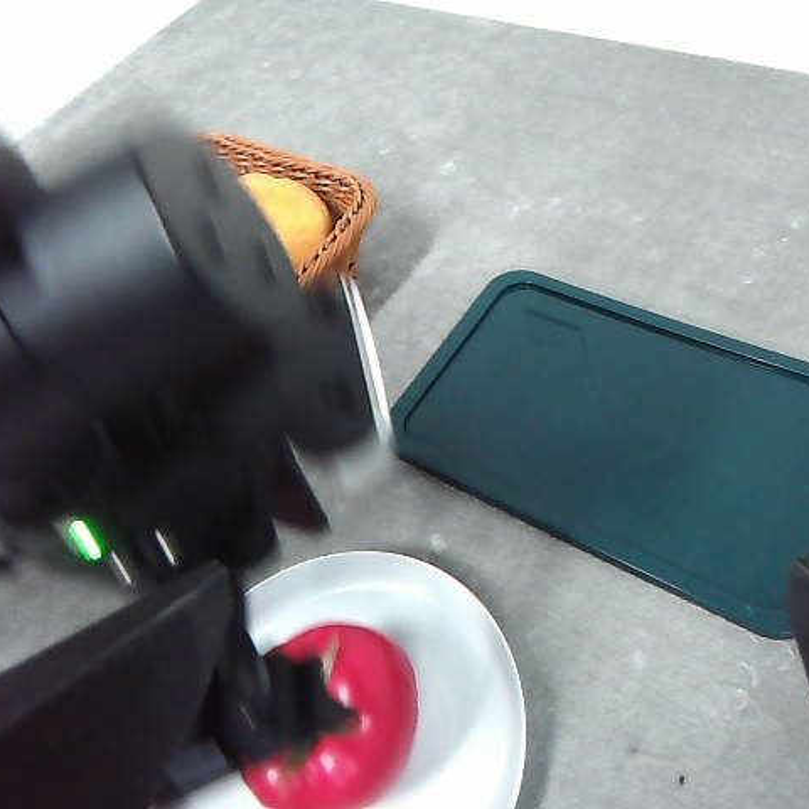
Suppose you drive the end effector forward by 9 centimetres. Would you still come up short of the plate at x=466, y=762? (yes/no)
yes
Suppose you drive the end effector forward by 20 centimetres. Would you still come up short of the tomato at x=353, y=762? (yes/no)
no
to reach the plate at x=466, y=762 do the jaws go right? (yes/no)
no
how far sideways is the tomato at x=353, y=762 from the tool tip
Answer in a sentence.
The left/right displacement of the tomato at x=353, y=762 relative to the tool tip is 6.4 centimetres left.
